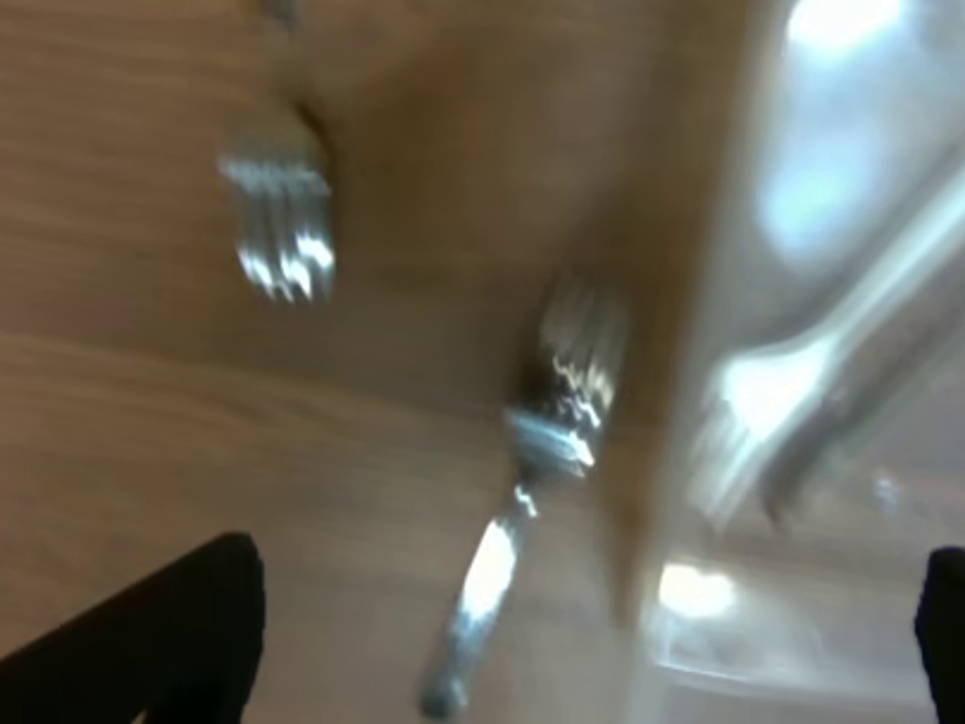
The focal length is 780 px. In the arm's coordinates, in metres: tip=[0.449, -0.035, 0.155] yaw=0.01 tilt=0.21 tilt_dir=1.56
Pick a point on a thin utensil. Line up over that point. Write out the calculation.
Thin utensil: at (558, 415)
Spot straight below the gripper: (590, 279)
Error right in the image ≈ -0.010 m
Error up in the image ≈ -0.047 m
Image right, in the arm's axes = (cos(yaw), sin(yaw)) = (cos(0.01), sin(0.01)) = (1.000, 0.010)
Image up, in the arm's axes = (-sin(yaw), cos(yaw)) = (-0.010, 1.000)
Move = error right × image right + error up × image up = -0.010 × (1.000, 0.010) + (-0.047) × (-0.010, 1.000) = (-0.010, -0.047) m
New position = tip + move = (0.449, -0.035) + (-0.010, -0.047) = (0.439, -0.082) m
Distance to move = √((-0.010)² + (-0.047)²) = 0.048 m
Lined up to begin with (within 0.02 m)? 0.048 ≥ 0.02, so no
